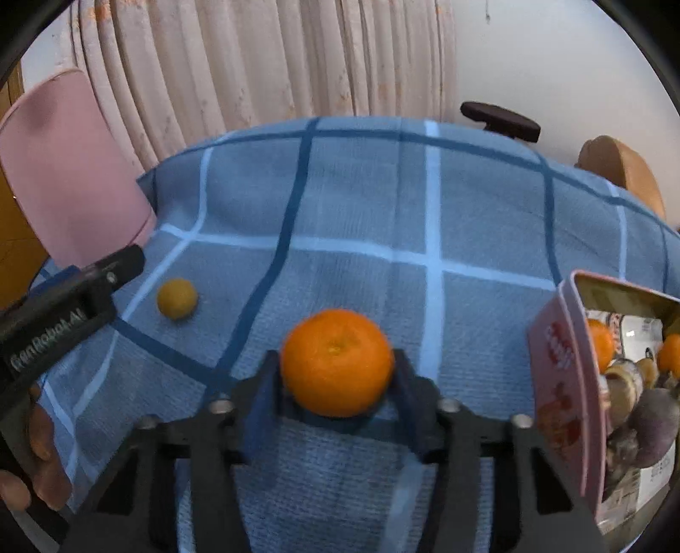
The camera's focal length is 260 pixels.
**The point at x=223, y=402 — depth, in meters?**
Roughly 0.074m.

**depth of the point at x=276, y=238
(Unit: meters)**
Roughly 0.185m.

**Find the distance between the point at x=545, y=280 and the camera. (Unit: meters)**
Roughly 0.142m.

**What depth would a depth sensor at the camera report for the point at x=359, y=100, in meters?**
Roughly 1.043m.

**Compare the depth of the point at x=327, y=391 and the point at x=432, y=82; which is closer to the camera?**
The point at x=327, y=391.

